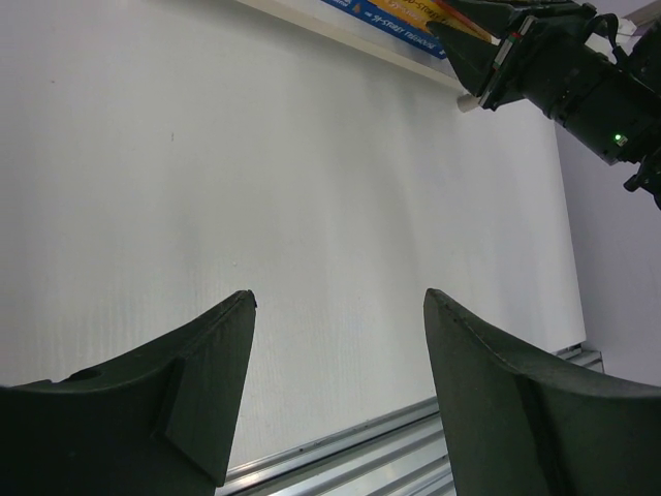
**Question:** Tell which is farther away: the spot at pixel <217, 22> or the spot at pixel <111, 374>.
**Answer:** That's the spot at pixel <217, 22>.

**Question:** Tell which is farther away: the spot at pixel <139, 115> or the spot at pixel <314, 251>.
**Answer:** That's the spot at pixel <314, 251>.

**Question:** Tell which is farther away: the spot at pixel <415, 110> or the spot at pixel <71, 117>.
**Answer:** That's the spot at pixel <415, 110>.

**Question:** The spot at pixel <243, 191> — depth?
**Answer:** 36.4 cm.

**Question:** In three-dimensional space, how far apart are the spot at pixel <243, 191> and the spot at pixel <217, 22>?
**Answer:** About 16.0 cm.

